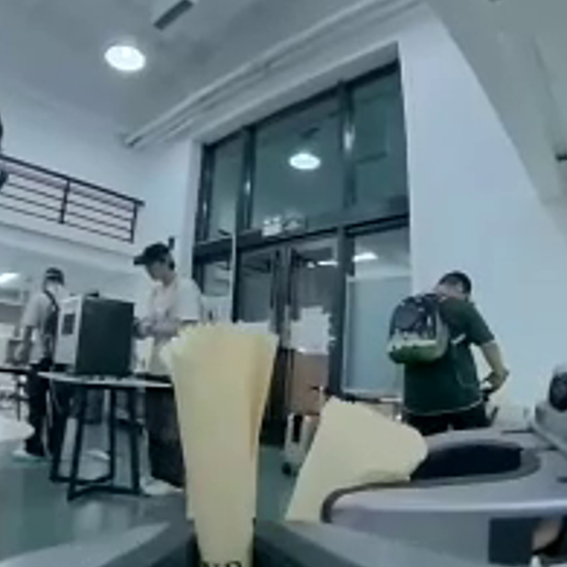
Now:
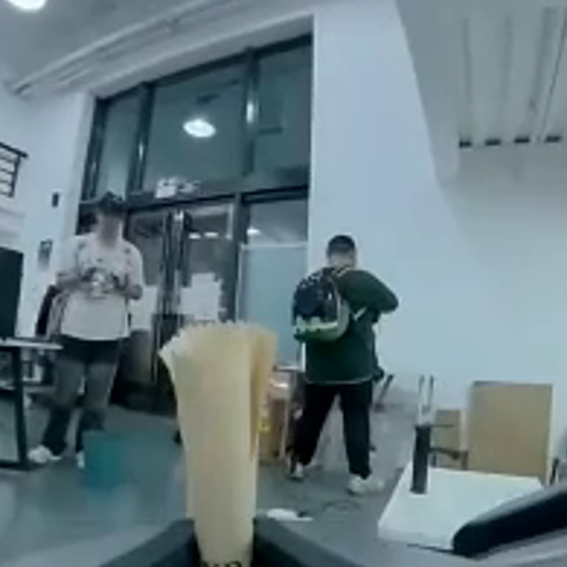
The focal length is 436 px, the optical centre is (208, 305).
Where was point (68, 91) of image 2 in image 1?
[176, 140]
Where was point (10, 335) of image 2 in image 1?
[125, 375]
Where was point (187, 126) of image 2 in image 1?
[292, 160]
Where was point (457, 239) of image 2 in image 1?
[564, 259]
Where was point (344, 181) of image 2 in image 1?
[442, 208]
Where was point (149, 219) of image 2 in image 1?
[259, 256]
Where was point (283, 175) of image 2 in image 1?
[384, 205]
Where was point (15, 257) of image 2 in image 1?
[127, 307]
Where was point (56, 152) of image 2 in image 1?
[170, 198]
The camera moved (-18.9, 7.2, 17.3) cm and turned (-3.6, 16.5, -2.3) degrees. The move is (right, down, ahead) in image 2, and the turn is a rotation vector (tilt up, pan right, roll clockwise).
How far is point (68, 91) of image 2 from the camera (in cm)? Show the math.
In image 1: (176, 140)
Lens distortion: too large to triangulate
Estimated depth ≈ 564.8 cm
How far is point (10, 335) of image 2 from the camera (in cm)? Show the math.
In image 1: (125, 375)
Lens distortion: too large to triangulate
Estimated depth ≈ 208.6 cm
